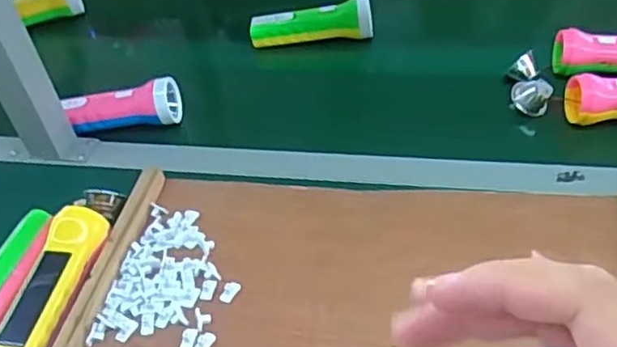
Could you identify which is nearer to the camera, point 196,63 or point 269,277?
point 269,277

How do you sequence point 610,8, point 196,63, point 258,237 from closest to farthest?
point 258,237 < point 610,8 < point 196,63

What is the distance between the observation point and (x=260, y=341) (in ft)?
1.689

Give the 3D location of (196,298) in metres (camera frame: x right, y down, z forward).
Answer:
(-0.096, 0.107, 0.553)

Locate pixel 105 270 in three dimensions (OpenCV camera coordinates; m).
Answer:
(-0.178, 0.086, 0.574)

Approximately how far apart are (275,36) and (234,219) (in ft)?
1.111

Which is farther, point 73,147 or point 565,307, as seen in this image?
point 73,147

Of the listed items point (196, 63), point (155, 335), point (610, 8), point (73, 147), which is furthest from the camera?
point (196, 63)

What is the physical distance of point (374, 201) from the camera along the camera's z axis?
61.7 centimetres

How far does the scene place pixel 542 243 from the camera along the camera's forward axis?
1.795 feet

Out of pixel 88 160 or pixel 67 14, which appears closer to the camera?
pixel 88 160

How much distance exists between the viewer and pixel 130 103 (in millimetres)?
742

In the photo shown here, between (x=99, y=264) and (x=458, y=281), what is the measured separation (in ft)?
1.510

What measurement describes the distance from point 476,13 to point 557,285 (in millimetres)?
959

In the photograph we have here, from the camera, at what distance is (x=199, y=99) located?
1174 millimetres

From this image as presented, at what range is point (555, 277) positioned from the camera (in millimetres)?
166

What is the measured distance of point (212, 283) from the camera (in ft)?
1.843

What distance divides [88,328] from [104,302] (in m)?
0.027

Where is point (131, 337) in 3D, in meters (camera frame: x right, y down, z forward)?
(-0.146, 0.136, 0.534)

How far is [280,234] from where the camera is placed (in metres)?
0.589

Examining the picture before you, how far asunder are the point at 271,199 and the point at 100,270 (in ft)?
0.546

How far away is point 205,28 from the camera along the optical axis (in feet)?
3.692

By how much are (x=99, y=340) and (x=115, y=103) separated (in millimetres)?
308
